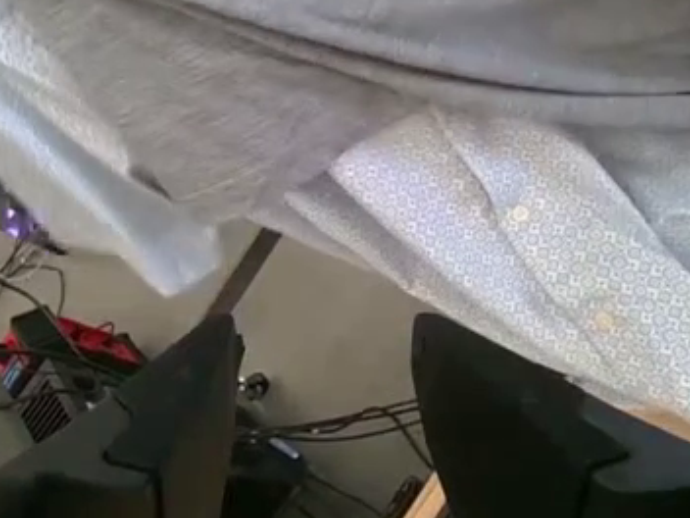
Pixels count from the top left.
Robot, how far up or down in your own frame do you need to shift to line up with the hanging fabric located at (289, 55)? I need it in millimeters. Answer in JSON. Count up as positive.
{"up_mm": 32}
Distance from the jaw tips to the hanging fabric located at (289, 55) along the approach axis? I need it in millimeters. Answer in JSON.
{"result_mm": 228}
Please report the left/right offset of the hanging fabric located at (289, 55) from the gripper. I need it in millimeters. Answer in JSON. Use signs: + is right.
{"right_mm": -3}
